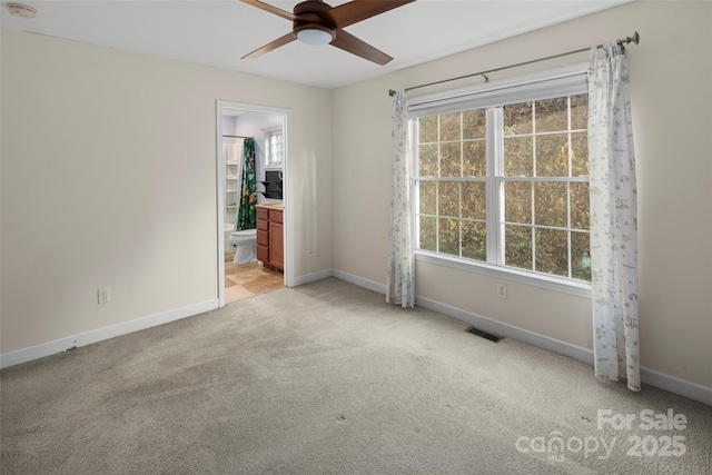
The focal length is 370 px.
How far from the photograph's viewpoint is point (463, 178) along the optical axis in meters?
3.40

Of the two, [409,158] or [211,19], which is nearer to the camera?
[211,19]

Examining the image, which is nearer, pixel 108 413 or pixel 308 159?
pixel 108 413

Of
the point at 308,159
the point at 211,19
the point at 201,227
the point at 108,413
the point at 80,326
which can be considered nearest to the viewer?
the point at 108,413

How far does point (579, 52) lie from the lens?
257 centimetres

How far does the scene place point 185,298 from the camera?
12.0 feet

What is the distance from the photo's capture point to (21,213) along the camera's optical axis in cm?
272

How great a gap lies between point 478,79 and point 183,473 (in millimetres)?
3386

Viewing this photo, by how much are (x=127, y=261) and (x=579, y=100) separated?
388 cm

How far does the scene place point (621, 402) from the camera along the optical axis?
2.22 meters

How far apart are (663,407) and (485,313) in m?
1.35

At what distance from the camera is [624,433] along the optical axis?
6.45 feet

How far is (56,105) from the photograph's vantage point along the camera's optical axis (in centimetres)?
282

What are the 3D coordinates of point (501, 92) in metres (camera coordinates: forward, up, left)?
(2.98, 1.17, -1.17)

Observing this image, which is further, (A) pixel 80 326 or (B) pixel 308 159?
(B) pixel 308 159

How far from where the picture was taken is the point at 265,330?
3318 mm

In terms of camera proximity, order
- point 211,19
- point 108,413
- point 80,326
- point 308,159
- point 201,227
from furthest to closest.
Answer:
1. point 308,159
2. point 201,227
3. point 80,326
4. point 211,19
5. point 108,413

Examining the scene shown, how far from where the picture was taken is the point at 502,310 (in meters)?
3.18

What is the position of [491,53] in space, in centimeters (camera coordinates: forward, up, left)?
(305, 152, -112)

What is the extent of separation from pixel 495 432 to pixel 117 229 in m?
3.24

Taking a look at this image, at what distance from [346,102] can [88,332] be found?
355 centimetres

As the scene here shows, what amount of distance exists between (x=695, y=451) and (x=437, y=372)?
1.35m

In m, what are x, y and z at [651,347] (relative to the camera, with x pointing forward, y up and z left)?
(2.40, -0.72, -1.92)
